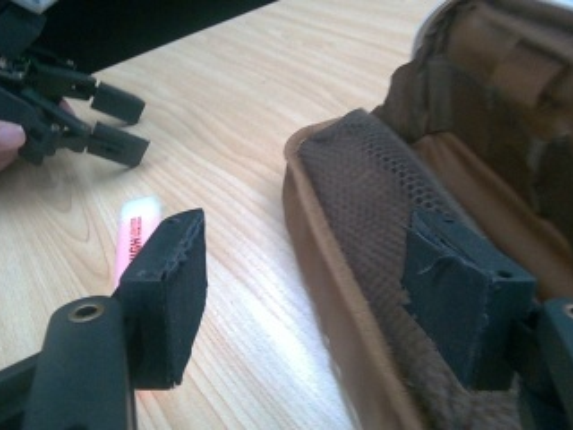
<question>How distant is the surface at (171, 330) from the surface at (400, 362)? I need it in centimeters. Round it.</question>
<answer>9</answer>
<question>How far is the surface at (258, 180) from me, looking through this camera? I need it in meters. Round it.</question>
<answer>0.27</answer>
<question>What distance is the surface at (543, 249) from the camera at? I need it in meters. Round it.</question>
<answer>0.19</answer>
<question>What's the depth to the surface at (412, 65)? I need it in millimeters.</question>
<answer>225</answer>
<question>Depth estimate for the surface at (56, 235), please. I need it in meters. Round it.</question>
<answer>0.25</answer>
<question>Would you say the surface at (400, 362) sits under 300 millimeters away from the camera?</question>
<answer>Yes</answer>
